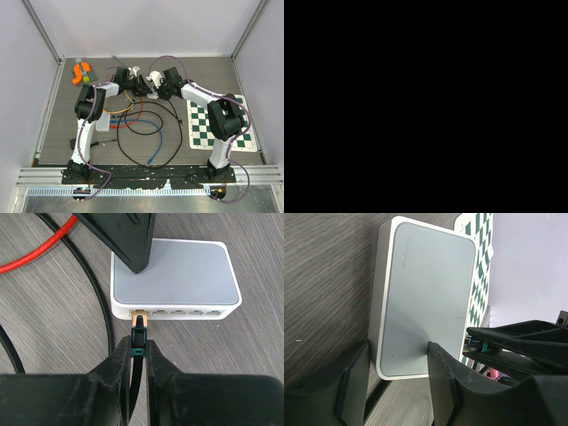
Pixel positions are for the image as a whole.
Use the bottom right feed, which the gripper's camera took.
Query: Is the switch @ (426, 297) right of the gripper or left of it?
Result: Right.
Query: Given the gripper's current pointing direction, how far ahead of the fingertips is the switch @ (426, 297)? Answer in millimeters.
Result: Approx. 20 millimeters.
